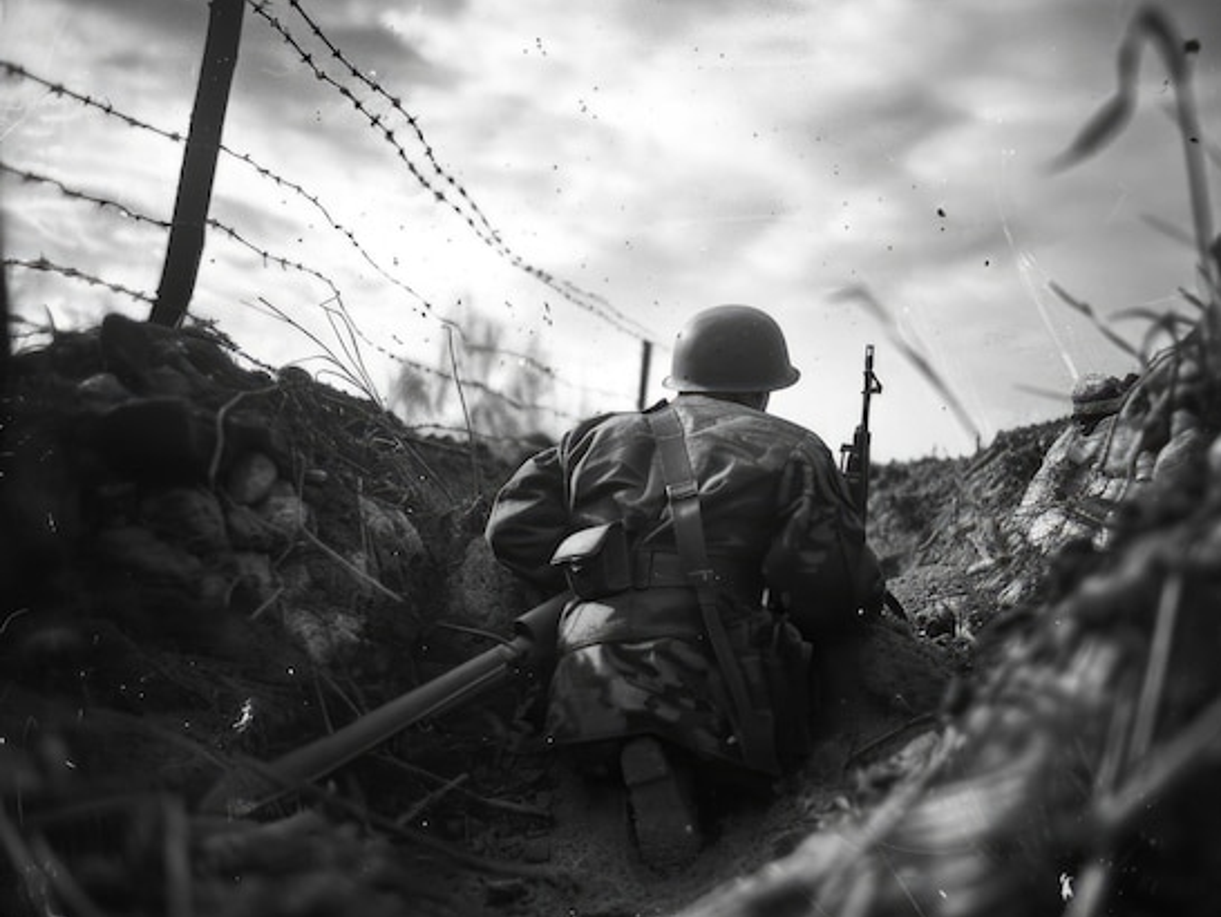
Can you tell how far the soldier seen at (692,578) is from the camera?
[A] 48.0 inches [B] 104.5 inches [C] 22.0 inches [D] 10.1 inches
B
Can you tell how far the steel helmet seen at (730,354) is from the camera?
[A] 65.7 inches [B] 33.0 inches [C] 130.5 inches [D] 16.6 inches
C
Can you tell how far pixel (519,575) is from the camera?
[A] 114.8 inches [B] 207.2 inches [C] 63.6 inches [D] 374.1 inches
A
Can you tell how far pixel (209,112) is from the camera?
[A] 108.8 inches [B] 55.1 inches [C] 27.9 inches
A
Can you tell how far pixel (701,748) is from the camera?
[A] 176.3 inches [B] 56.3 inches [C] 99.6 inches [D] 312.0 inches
C
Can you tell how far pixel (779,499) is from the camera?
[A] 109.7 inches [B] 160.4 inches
A
